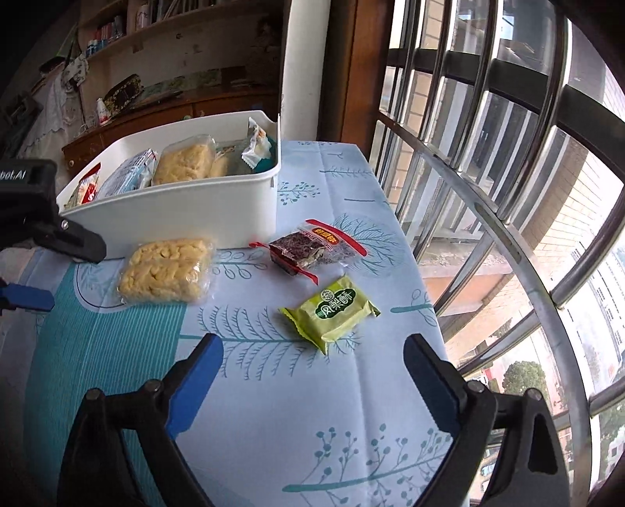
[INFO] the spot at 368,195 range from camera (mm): 314
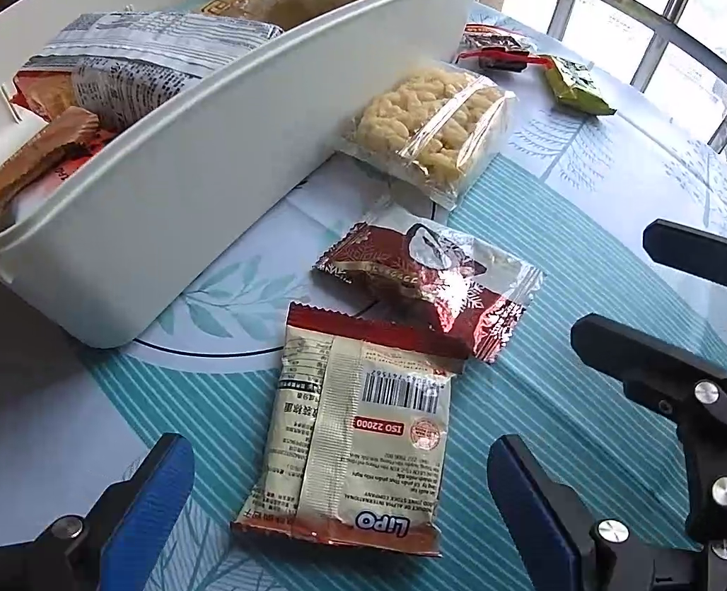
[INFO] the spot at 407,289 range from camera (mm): 161
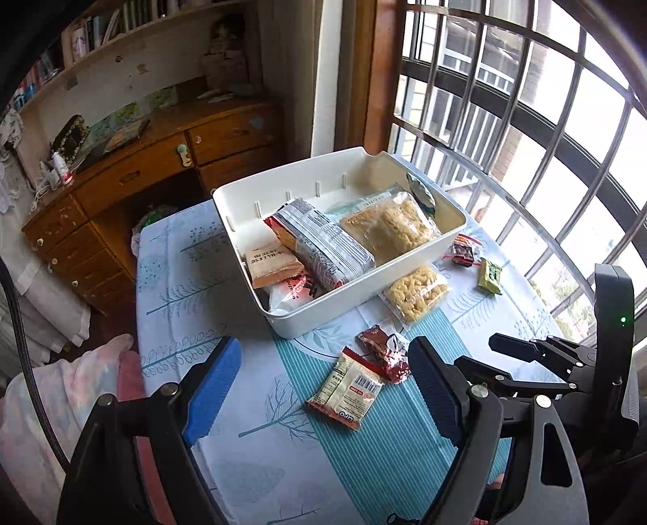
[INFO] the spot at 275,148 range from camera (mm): 841
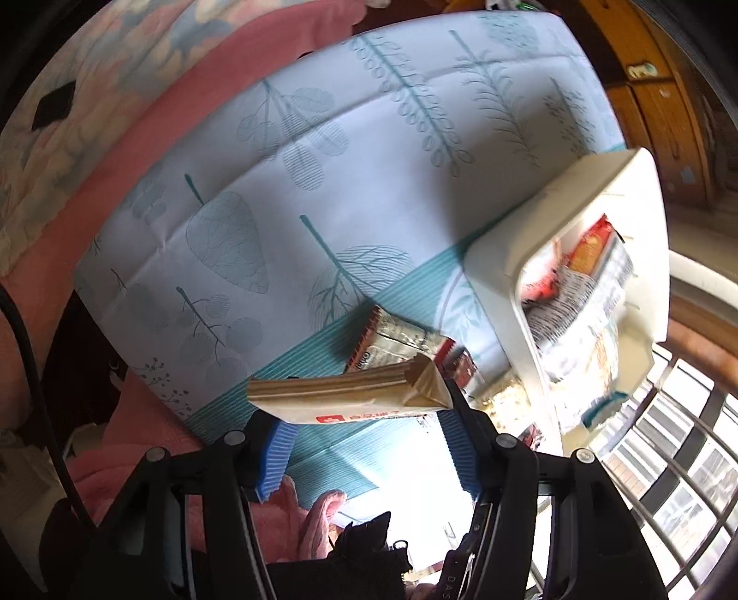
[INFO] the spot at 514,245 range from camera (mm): 171
